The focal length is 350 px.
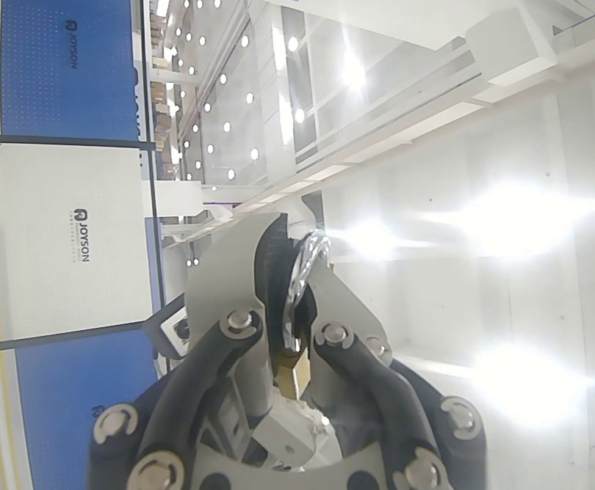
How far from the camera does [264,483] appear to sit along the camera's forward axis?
61 mm

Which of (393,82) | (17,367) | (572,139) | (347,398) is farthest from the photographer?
(393,82)

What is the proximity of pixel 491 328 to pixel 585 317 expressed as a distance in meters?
0.921

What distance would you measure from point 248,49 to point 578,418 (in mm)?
6585

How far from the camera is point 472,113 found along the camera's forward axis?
4183 mm

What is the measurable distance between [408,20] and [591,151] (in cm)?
230.4

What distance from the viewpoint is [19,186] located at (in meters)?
2.448

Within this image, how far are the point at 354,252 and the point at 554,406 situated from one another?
9.843ft

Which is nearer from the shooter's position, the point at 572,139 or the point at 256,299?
the point at 256,299

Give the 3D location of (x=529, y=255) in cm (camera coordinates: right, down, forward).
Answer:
(251.0, 11.5, 369.2)

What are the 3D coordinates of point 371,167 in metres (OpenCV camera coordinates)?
(1.063, -1.114, 5.052)

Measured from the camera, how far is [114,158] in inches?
108.32

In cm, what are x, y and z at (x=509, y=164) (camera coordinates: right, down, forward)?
(237.6, -90.2, 385.4)

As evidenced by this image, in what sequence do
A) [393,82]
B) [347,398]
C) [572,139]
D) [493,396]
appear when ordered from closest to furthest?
[347,398] < [572,139] < [493,396] < [393,82]

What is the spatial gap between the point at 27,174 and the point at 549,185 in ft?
15.474

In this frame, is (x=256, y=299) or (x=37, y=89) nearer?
(x=256, y=299)

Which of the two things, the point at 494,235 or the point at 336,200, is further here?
the point at 336,200

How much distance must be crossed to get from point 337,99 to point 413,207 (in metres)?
2.025

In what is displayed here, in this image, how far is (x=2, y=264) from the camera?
238.4 centimetres

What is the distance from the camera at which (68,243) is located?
2.581 meters

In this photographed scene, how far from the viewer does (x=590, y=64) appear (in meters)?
3.344

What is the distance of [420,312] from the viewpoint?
14.865 ft

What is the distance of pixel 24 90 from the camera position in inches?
97.35
